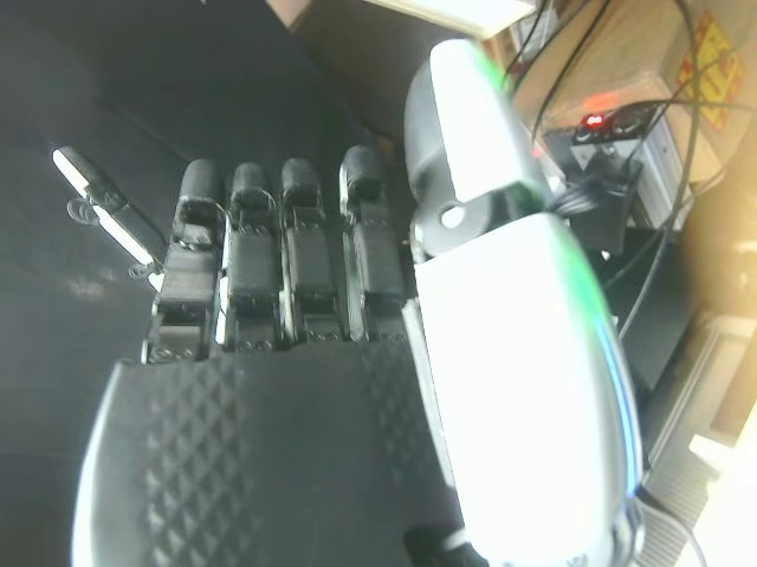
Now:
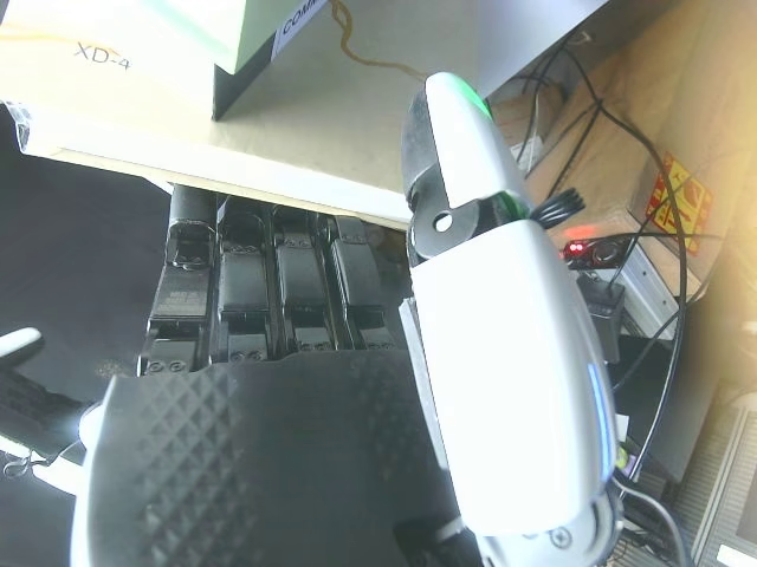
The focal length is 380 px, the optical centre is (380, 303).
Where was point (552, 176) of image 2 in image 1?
[574, 45]
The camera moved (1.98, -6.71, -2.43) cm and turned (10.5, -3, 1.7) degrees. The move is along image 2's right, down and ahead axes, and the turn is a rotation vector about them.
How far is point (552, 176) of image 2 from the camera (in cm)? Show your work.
In image 1: (574, 45)
Lens distortion: too large to triangulate
Depth ~ 50.8 cm
